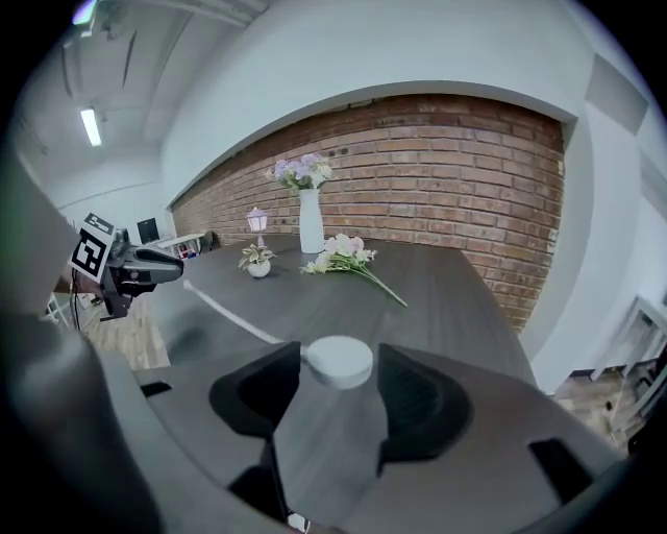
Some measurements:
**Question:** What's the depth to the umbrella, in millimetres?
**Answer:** I don't see any umbrella in this image.

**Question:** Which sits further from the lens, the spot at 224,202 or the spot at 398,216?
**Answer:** the spot at 224,202

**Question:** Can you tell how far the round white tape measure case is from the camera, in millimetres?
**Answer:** 96 mm

